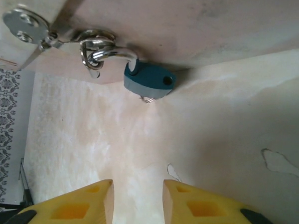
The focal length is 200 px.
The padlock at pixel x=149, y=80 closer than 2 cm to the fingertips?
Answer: Nope.
